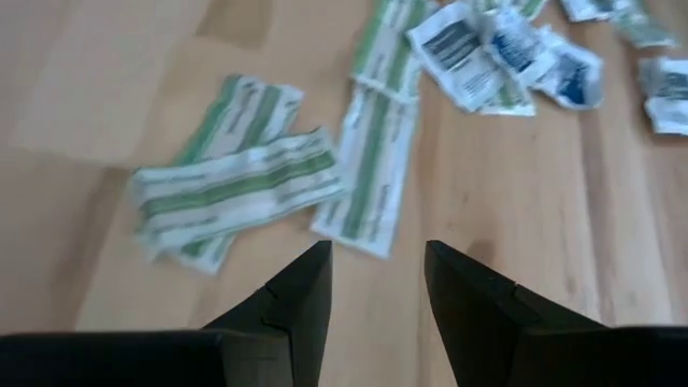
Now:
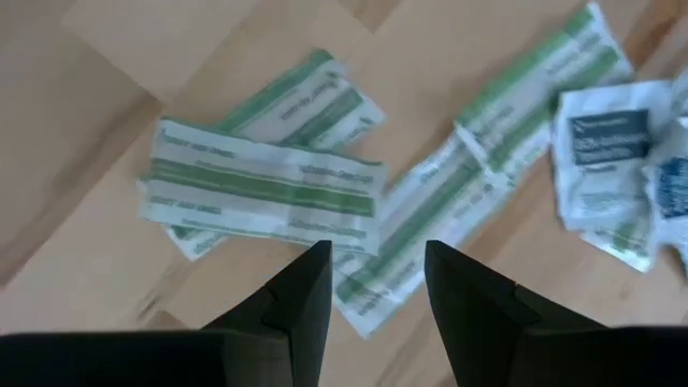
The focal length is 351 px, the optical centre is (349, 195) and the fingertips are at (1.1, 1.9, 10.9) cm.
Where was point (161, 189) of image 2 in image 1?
[162, 221]
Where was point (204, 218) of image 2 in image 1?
[208, 228]
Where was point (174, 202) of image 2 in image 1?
[177, 227]
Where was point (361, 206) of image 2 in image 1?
[323, 161]
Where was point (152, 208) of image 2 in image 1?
[161, 238]
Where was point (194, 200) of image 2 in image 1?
[192, 219]
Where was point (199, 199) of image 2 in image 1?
[195, 216]
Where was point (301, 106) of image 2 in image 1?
[239, 117]
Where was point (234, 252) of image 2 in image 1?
[246, 246]
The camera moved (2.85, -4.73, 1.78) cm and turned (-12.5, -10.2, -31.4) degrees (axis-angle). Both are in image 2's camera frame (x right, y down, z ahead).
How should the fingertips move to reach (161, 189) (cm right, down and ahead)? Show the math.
In image 1: (162, 221)
Lens distortion: small
Corrected for the turn = (162, 221) rotated by (12.5, 10.2, 31.4) degrees = (261, 67)
Parallax in y = 67 − 189 = -122 px
Pixels from centre = 67 − 195 = -128 px
Depth = (focal length × move down − pixels from centre × move ahead) ÷ parallax = (351 × (-4.73) − (-128) × 1.78) ÷ (-122) = (-1660.23 − (-227.84)) ÷ (-122) = -1432.39 ÷ (-122) = 11.7 cm
Right of the camera = (x − centre x) × depth ÷ focal length = (161 − 349) × 11.7 ÷ 351 = -6.3 cm
Down from the camera = (y − centre y) × depth ÷ focal length = (189 − 195) × 11.7 ÷ 351 = -0.2 cm
From the fingertips = (right, down, depth) − fingertips = (-6.3, -0.2, 11.7) − (1.1, 1.9, 10.9) = (-7.4, -2.1, 0.8) cm
If I closed now, would that point be between the fingertips? no
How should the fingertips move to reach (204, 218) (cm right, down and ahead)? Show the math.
In image 1: (208, 228)
Lens distortion: small
Corrected for the turn = (208, 228) rotated by (12.5, 10.2, 31.4) degrees = (295, 95)
Parallax in y = 95 − 218 = -123 px
Pixels from centre = 95 − 195 = -100 px
Depth = (focal length × move down − pixels from centre × move ahead) ÷ parallax = (351 × (-4.73) − (-100) × 1.78) ÷ (-123) = (-1660.23 − (-178)) ÷ (-123) = -1482.23 ÷ (-123) = 12.1 cm
Right of the camera = (x − centre x) × depth ÷ focal length = (204 − 349) × 12.1 ÷ 351 = -5.0 cm
Down from the camera = (y − centre y) × depth ÷ focal length = (218 − 195) × 12.1 ÷ 351 = 0.8 cm
From the fingertips = (right, down, depth) − fingertips = (-5.0, 0.8, 12.1) − (1.1, 1.9, 10.9) = (-6.1, -1.1, 1.2) cm
If I closed now, would that point be between the fingertips? no
